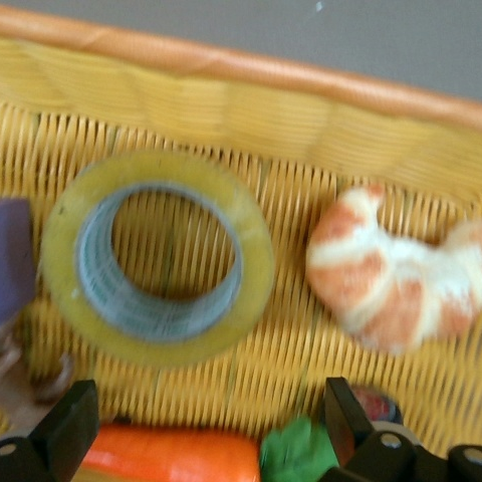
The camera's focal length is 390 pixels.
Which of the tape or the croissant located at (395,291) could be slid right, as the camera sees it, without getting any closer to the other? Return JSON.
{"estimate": "the croissant"}
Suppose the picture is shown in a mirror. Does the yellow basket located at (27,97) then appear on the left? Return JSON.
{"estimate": "no"}
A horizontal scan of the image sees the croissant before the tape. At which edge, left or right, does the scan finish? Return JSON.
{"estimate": "left"}
